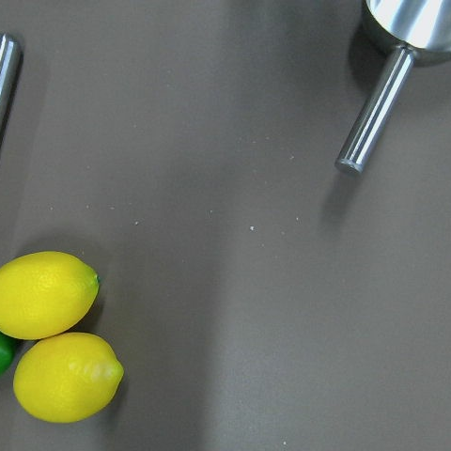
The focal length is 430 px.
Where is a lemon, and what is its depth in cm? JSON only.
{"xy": [42, 291], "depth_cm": 32.1}
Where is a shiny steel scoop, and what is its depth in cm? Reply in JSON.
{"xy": [422, 32], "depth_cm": 31.8}
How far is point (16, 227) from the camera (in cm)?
38.3
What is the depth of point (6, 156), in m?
0.39
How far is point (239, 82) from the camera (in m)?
0.36
